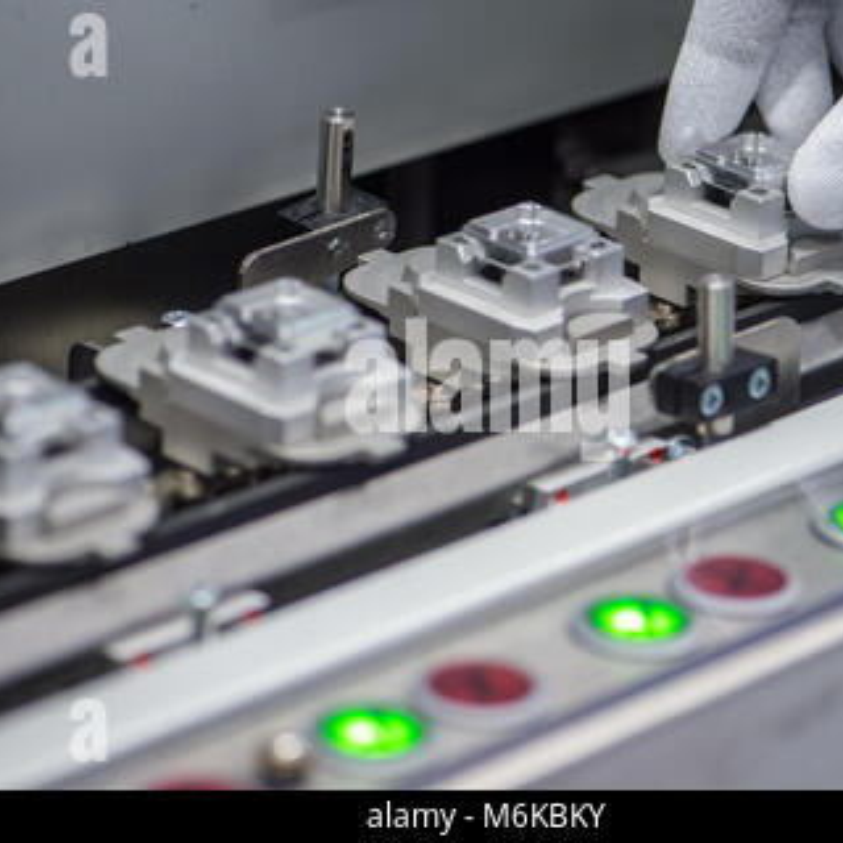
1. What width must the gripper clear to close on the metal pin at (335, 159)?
around 0.3 inches
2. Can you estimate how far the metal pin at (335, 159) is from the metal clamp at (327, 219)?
around 0.5 inches
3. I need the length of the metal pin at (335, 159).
around 0.9 inches
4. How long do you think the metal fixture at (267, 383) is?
around 2.4 inches
